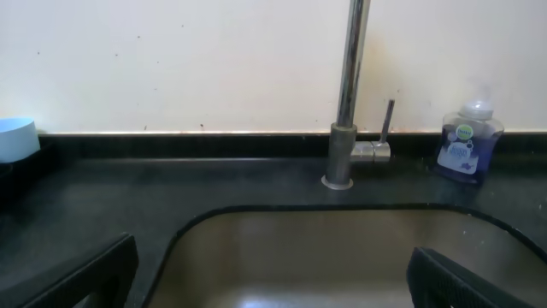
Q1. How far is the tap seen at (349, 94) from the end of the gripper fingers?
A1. 32.0 cm

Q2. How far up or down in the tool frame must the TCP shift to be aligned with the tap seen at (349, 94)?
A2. down 2.8 cm

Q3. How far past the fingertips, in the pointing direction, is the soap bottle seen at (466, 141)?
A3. 32.4 cm

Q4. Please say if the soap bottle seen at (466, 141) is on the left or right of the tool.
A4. right

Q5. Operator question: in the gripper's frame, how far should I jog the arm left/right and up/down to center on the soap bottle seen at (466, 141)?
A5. right 29.2 cm and down 10.6 cm

